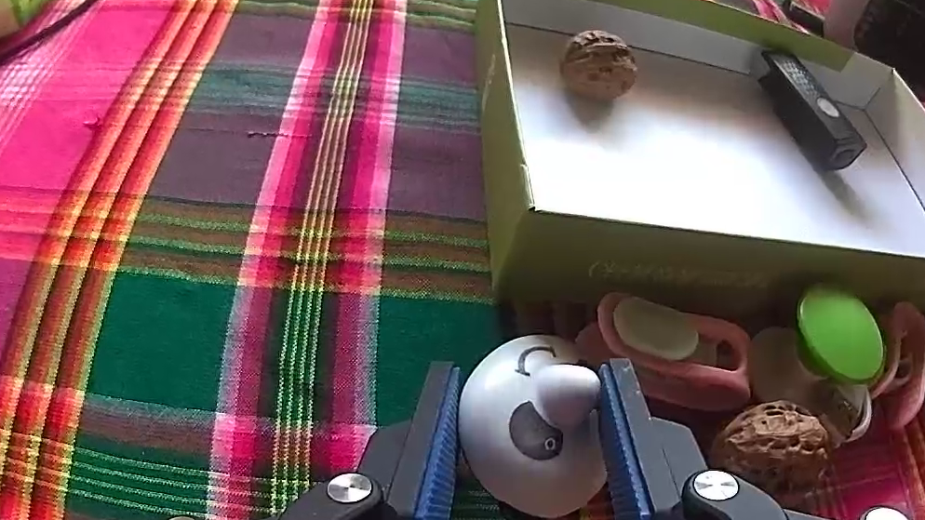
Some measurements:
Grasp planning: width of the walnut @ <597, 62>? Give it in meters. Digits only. 0.029
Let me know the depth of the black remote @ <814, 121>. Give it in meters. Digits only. 0.233
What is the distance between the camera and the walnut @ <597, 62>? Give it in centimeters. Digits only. 20.6
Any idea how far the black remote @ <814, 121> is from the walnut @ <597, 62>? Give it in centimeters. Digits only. 10.8
